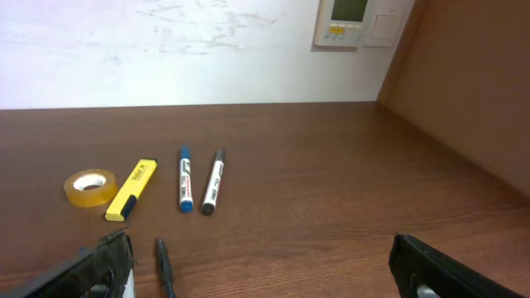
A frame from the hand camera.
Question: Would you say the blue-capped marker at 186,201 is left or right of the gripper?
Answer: left

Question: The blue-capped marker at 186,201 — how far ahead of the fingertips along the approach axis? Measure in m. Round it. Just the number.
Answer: 0.20

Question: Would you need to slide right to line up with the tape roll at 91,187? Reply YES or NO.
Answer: NO

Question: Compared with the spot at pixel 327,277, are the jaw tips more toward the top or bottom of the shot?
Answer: top

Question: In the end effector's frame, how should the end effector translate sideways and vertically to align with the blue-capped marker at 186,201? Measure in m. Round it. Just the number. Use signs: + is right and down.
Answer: (-0.09, 0.13)

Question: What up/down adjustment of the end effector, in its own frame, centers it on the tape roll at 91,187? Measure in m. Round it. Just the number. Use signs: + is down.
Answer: 0.12

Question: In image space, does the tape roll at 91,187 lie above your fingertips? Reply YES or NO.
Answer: YES

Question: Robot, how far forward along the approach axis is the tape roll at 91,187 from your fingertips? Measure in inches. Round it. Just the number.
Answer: 9

